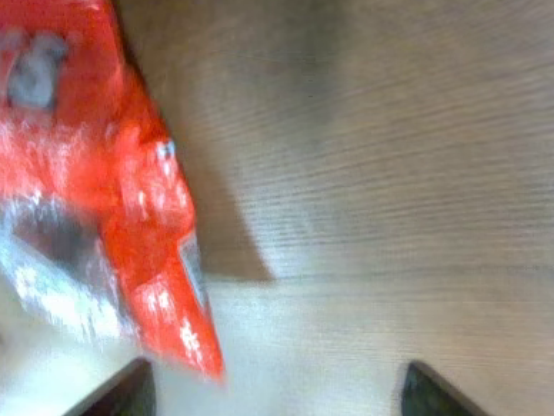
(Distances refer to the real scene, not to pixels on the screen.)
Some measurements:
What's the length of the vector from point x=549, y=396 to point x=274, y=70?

13 centimetres.

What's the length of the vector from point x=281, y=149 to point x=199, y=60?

3 centimetres.

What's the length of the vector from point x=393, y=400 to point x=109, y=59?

17 centimetres.

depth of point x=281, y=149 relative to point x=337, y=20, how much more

3 centimetres.

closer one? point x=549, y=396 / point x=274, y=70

Point x=274, y=70.

